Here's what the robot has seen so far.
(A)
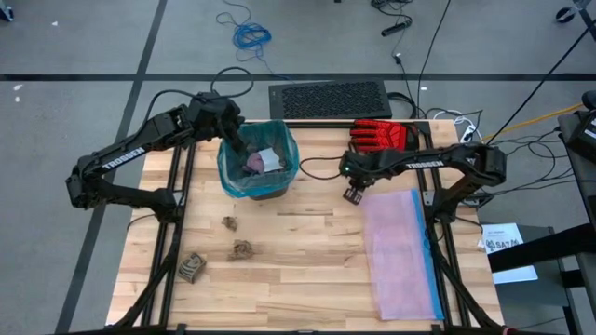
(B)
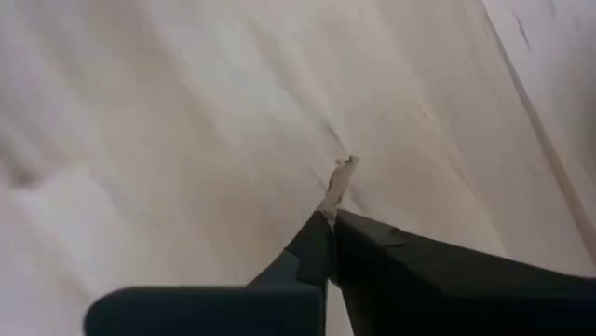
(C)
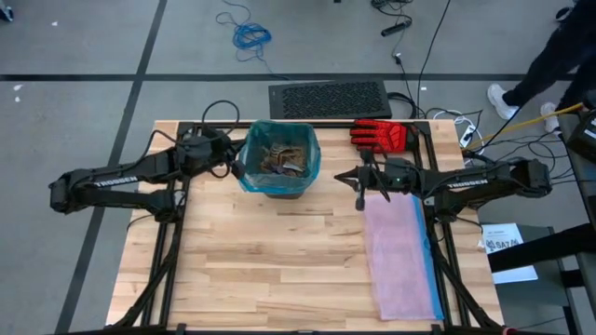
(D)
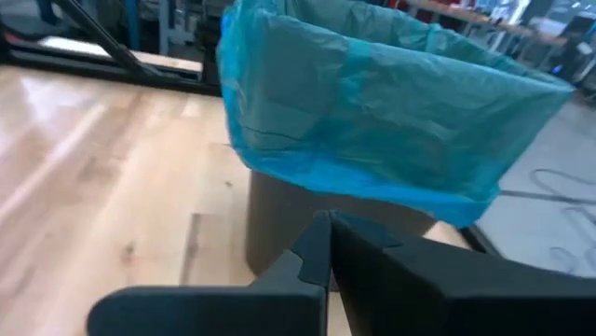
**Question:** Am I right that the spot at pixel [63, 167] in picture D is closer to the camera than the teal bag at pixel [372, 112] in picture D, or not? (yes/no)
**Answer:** no

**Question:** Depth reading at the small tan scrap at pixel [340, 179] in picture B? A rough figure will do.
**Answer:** about 14 cm

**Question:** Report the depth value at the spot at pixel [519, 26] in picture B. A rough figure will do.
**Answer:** about 14 cm

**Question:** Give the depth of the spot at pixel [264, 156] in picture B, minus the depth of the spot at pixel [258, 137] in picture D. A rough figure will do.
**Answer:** -4 cm

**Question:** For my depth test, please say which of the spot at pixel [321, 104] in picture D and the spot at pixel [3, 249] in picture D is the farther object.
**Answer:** the spot at pixel [3, 249] in picture D

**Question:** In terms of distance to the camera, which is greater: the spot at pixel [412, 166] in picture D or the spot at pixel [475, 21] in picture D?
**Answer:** the spot at pixel [475, 21] in picture D

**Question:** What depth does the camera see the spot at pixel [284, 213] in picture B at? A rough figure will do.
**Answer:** about 14 cm

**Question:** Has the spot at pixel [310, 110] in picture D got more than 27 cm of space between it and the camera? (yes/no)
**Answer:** no

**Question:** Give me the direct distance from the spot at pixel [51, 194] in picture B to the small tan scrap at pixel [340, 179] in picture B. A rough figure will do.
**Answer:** about 13 cm

